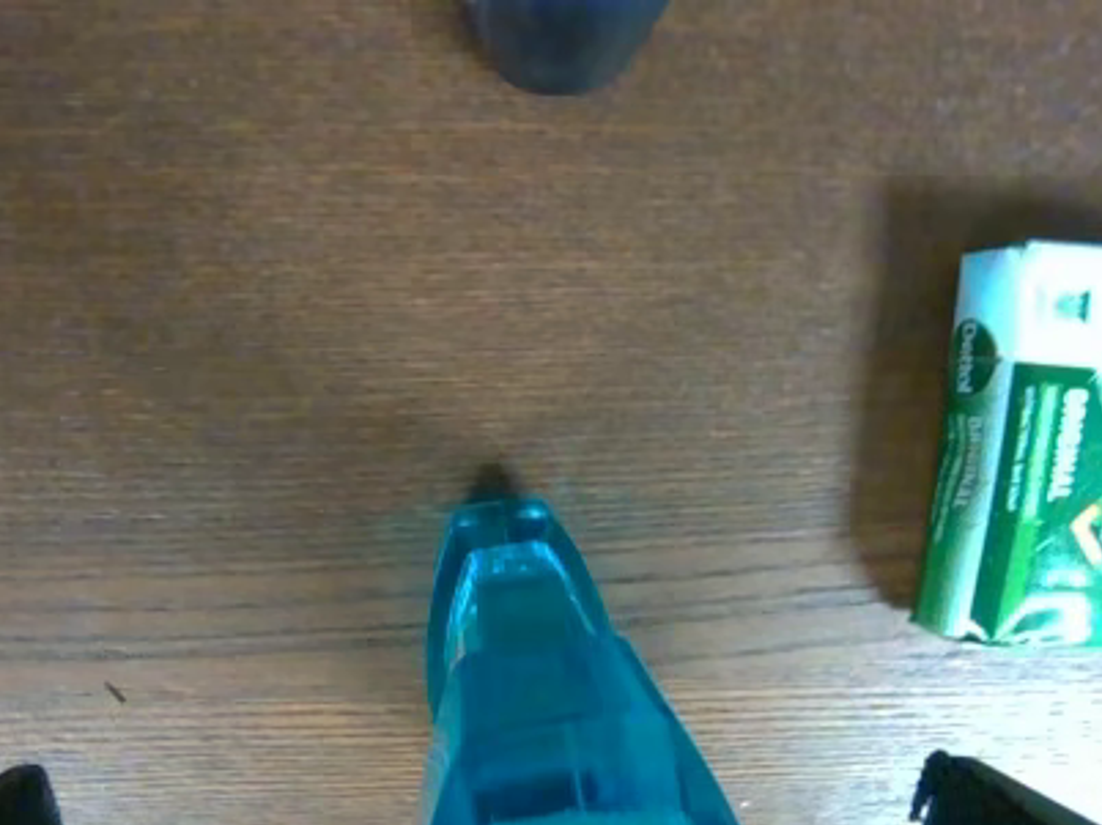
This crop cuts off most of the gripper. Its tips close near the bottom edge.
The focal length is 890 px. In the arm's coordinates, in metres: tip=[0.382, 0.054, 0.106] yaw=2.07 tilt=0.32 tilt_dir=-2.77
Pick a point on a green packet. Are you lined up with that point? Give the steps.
Green packet: at (1097, 333)
Where the gripper would land: (476, 566)
Gap right in the picture ~ 0.127 m
Gap up in the picture ~ 0.056 m
Picture right, in the arm's axes = (cos(yaw), sin(yaw)) = (cos(2.07), sin(2.07)) = (-0.479, 0.878)
Picture up, in the arm's axes = (-sin(yaw), cos(yaw)) = (-0.878, -0.479)
Move = gap right * picture right + gap up * picture up = 0.127 * (-0.479, 0.878) + 0.056 * (-0.878, -0.479) = (-0.110, 0.085) m
Goal = tip + move = (0.382, 0.054) + (-0.110, 0.085) = (0.272, 0.139) m
Distance to move = sqrt((-0.110)**2 + 0.085**2) = 0.139 m
Lined up (within 0.02 m)? 0.139 >= 0.02, so no
